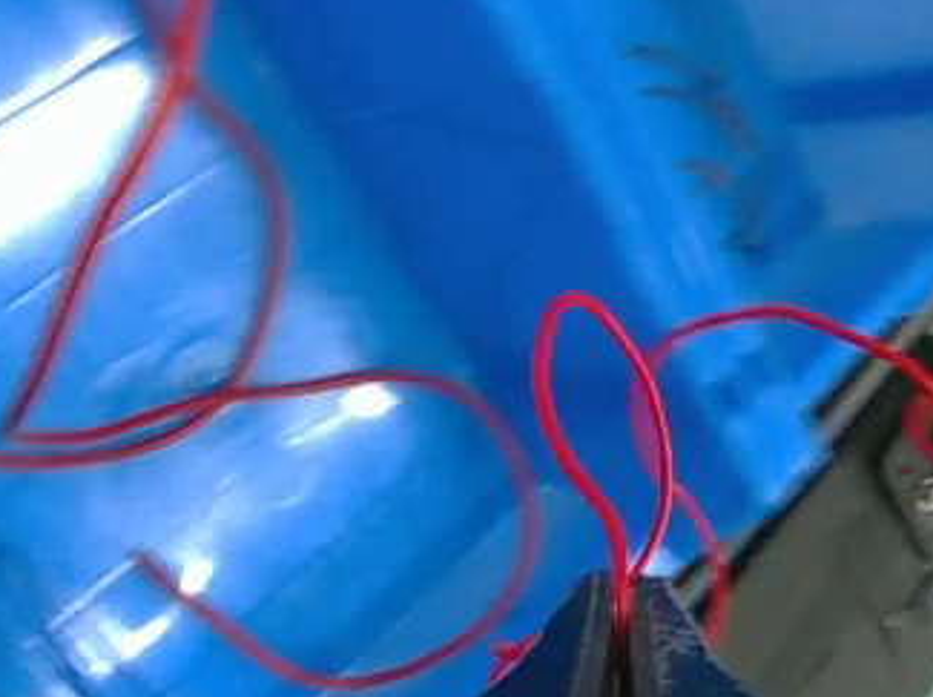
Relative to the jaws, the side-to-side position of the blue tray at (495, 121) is 28 millimeters to the left.
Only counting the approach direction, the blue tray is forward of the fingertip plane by 124 millimeters.
